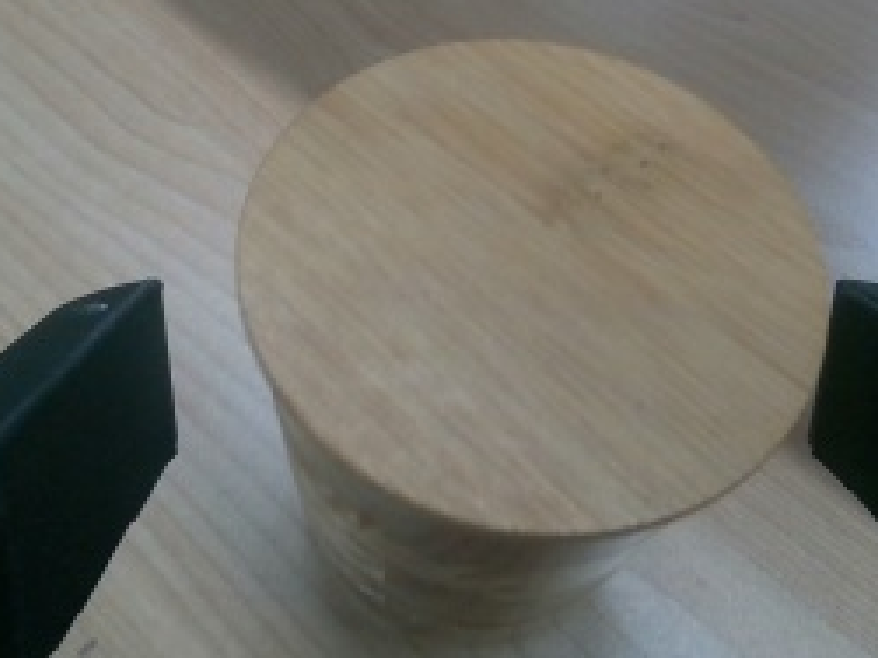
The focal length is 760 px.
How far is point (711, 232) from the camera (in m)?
0.10
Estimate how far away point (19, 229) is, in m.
0.18
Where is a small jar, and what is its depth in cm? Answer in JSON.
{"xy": [529, 281], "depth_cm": 9.3}
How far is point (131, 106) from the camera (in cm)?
20.6
